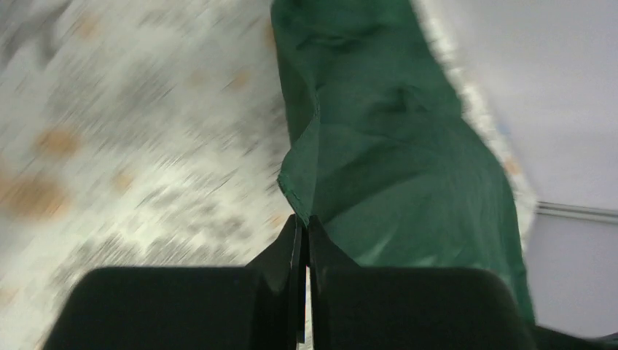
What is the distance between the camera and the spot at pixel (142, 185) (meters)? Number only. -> 0.241
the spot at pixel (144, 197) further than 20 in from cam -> no
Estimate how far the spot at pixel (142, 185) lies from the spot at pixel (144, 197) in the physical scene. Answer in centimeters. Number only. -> 1.0
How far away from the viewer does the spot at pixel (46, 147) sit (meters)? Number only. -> 0.204
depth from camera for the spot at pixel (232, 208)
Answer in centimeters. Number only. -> 29.0
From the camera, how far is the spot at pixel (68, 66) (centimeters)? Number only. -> 20.8
